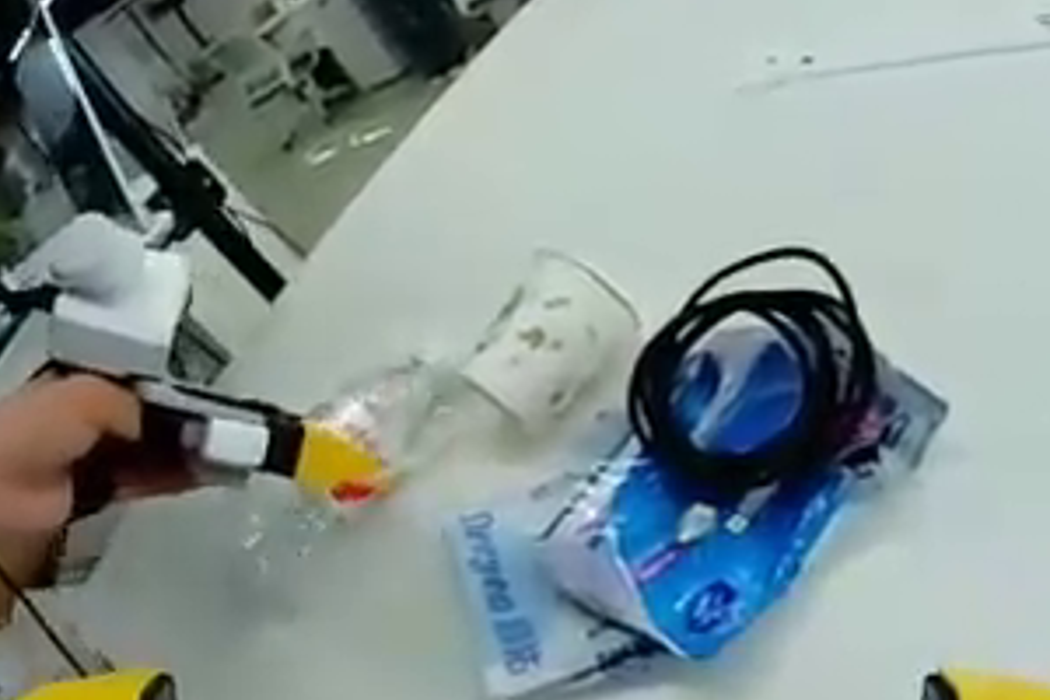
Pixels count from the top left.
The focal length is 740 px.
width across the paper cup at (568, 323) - 0.080 meters.
